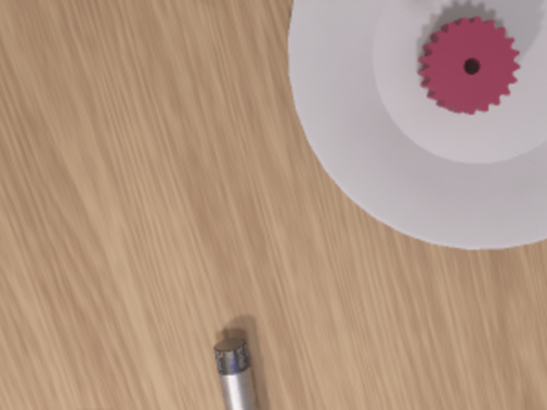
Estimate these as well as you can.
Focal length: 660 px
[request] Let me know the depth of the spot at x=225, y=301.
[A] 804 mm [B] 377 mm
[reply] [B] 377 mm
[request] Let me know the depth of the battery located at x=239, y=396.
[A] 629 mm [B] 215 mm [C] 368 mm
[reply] [C] 368 mm
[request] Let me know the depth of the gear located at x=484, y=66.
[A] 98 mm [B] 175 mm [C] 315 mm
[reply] [C] 315 mm
